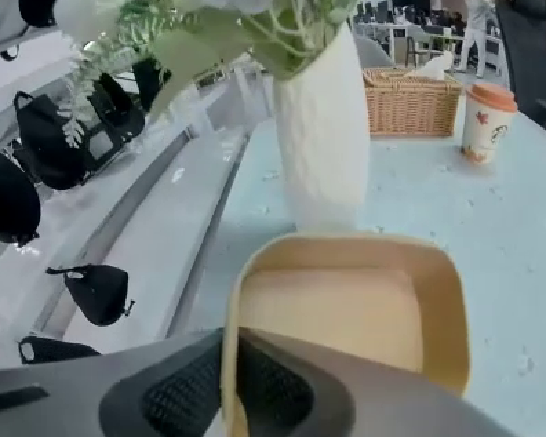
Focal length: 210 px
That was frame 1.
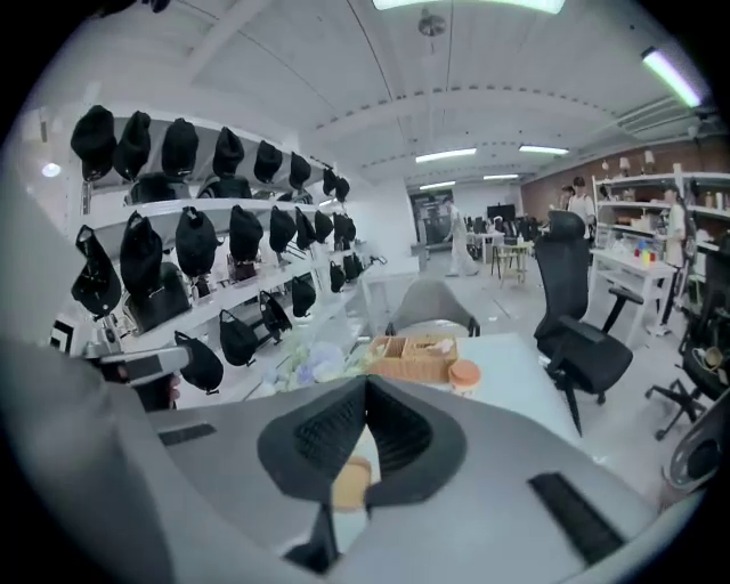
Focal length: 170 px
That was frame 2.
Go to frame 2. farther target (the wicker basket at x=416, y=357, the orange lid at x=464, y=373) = the wicker basket
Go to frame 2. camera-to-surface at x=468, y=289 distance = 2794mm
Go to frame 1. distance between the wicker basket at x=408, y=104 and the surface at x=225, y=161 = 1273mm
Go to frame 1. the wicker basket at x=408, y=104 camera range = 323mm
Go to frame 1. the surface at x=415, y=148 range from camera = 350mm
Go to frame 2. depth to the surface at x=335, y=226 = 1480mm
